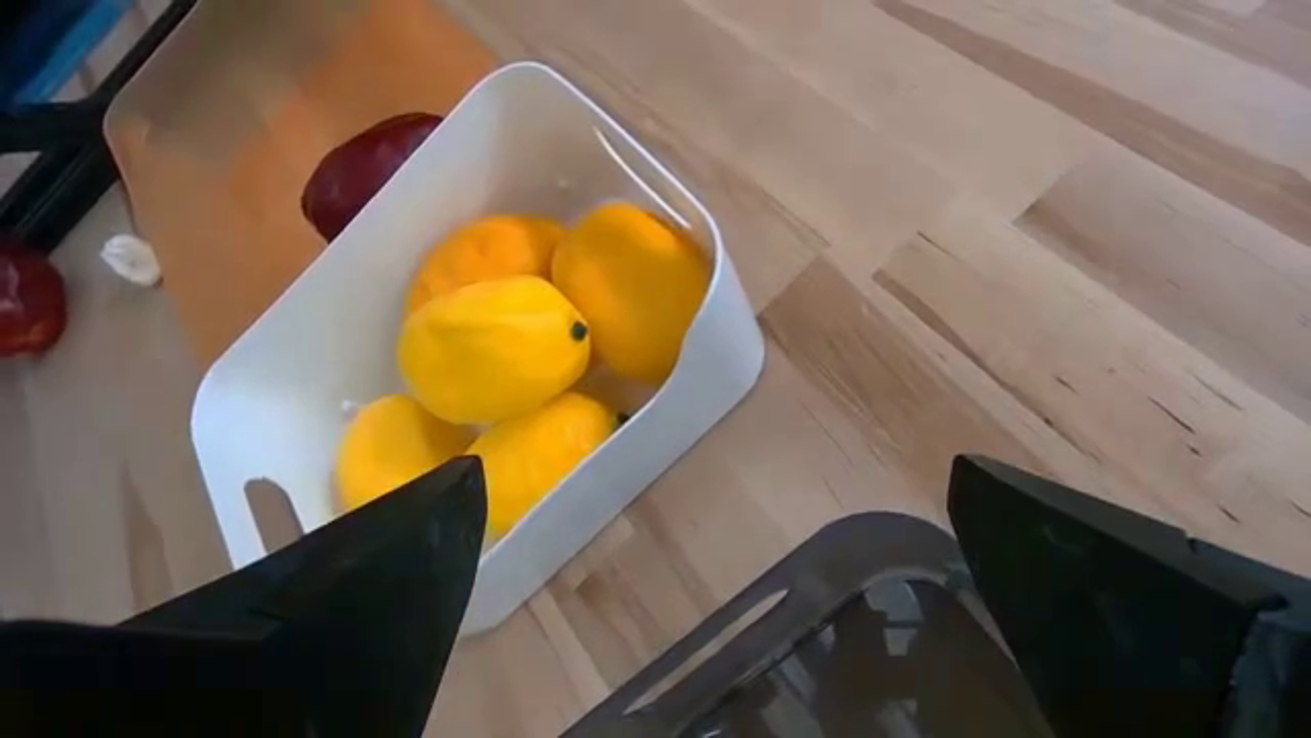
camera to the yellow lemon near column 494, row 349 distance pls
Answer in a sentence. The camera's distance to the yellow lemon near column 494, row 349 comes out to 8 in.
